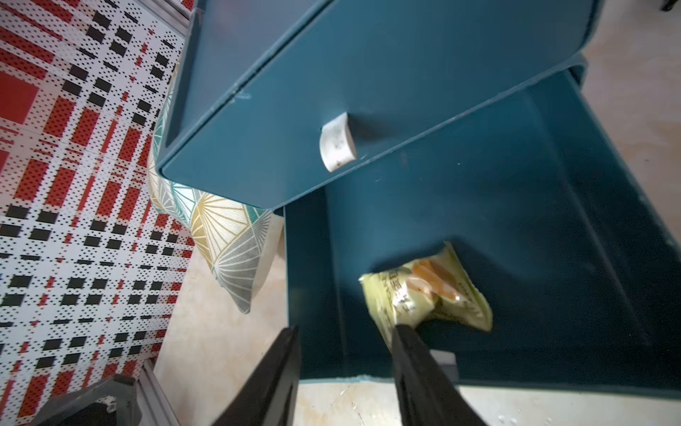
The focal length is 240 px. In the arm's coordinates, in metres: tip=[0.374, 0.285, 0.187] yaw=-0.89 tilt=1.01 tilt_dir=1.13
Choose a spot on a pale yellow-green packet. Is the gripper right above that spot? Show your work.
Pale yellow-green packet: at (412, 293)
Going straight down, the gripper lands at: (422, 335)
Gap right in the image ≈ 0.006 m, after correcting for the viewing angle (in raw pixels, the point is left of the landing spot)
Gap up in the image ≈ 0.023 m
Image right, in the arm's axes = (cos(yaw), sin(yaw)) = (cos(-0.89), sin(-0.89)) = (0.629, -0.777)
Image up, in the arm's axes = (-sin(yaw), cos(yaw)) = (0.777, 0.629)
Move = gap right · image right + gap up · image up = 0.006 · (0.629, -0.777) + 0.023 · (0.777, 0.629) = (0.022, 0.010) m
Goal = tip + move = (0.374, 0.285) + (0.022, 0.010) = (0.396, 0.295) m
Length of the move = √(0.022² + 0.010²) = 0.024 m
Lined up (within 0.02 m)? 0.024 ≥ 0.02, so no
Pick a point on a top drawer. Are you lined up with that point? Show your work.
Top drawer: at (400, 63)
Going straight down, the gripper lands at: (422, 335)
Gap right in the image ≈ 0.043 m, after correcting for the viewing angle (in raw pixels, the point is left of the landing spot)
Gap up in the image ≈ 0.088 m
Image right, in the arm's axes = (cos(yaw), sin(yaw)) = (cos(-0.89), sin(-0.89)) = (0.629, -0.777)
Image up, in the arm's axes = (-sin(yaw), cos(yaw)) = (0.777, 0.629)
Move = gap right · image right + gap up · image up = 0.043 · (0.629, -0.777) + 0.088 · (0.777, 0.629) = (0.095, 0.022) m
Goal = tip + move = (0.374, 0.285) + (0.095, 0.022) = (0.469, 0.307) m
Length of the move = √(0.095² + 0.022²) = 0.098 m
Lined up (within 0.02 m)? 0.098 ≥ 0.02, so no
